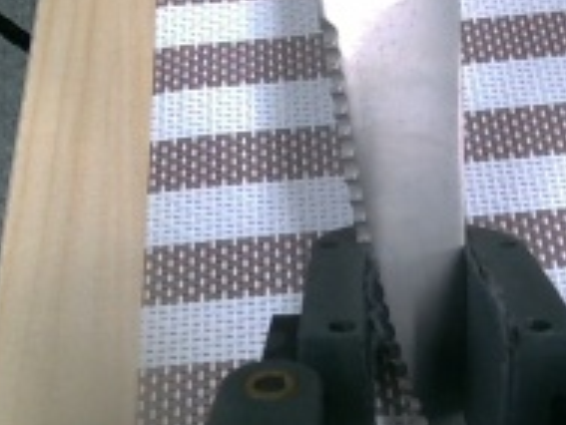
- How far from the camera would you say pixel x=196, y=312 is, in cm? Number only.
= 11.7
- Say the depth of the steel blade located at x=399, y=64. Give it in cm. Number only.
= 8.7
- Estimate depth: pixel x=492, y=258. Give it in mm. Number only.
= 83
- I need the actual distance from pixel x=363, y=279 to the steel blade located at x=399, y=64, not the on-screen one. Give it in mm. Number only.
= 29
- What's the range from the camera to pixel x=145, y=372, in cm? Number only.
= 11.3
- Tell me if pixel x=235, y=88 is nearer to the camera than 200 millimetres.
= Yes.
